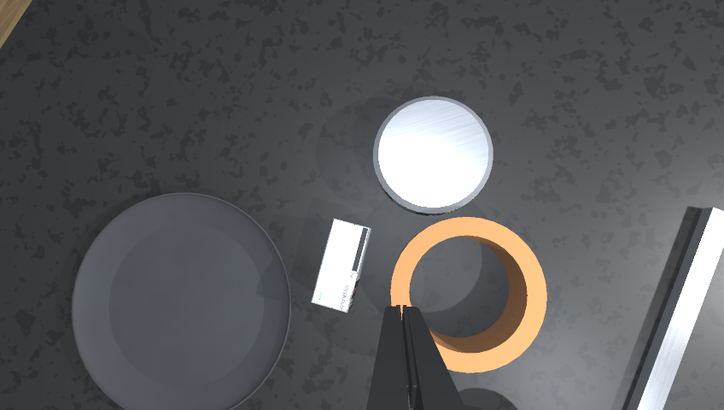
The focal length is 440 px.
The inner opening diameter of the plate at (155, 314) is 17.3 cm.
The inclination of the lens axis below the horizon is 83°.
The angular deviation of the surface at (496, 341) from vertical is 0°.
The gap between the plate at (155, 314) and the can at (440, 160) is 9.3 cm.
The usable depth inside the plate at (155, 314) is 1.0 cm.
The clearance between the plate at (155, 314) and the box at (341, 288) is 1.9 cm.
